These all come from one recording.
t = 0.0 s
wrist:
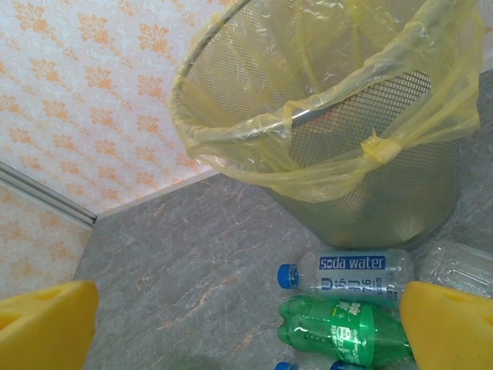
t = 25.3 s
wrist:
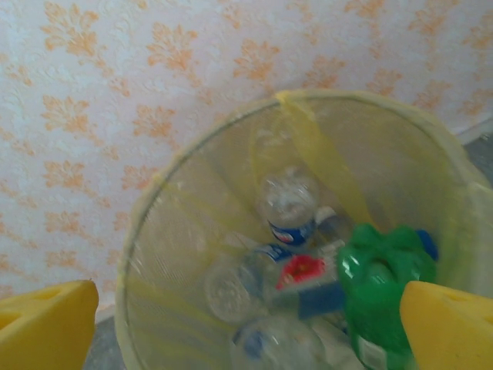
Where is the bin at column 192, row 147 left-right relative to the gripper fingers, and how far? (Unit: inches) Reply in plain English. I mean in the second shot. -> Close to 2 inches to the left.
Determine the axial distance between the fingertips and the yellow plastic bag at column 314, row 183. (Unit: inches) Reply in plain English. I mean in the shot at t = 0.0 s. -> Approx. 5 inches.
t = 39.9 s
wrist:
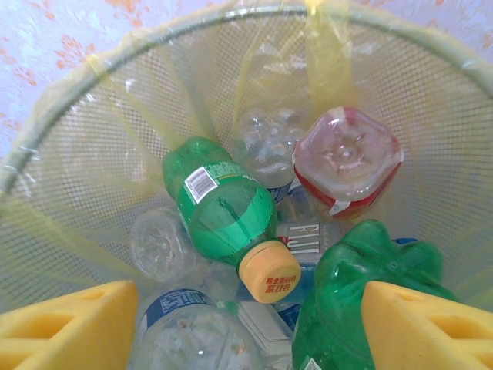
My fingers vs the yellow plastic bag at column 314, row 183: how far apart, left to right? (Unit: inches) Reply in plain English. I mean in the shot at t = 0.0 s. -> I'd say 2 inches to the right.
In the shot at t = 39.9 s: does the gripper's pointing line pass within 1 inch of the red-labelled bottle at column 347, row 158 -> no
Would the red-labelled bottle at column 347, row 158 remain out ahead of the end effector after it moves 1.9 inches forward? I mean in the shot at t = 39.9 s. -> yes
